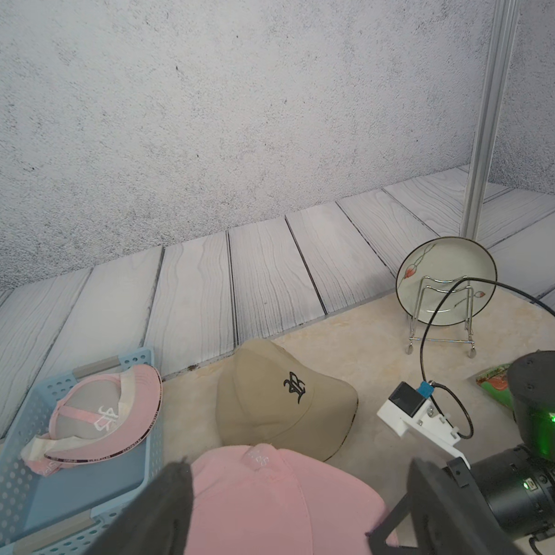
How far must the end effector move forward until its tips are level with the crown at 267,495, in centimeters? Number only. 13.6
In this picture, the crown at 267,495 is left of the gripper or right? left
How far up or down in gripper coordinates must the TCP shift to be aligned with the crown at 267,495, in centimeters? 23.0 down
